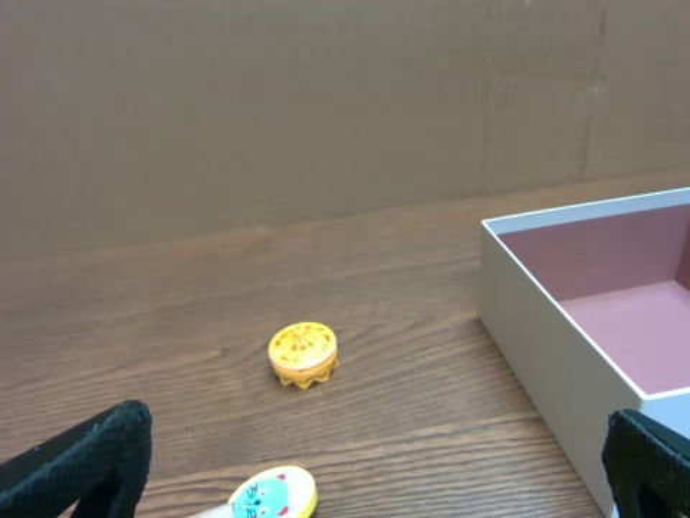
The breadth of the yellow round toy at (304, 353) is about 0.049 m.
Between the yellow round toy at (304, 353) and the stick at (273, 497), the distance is 0.109 m.
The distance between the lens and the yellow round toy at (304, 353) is 0.342 m.
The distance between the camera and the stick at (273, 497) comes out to 0.250 m.
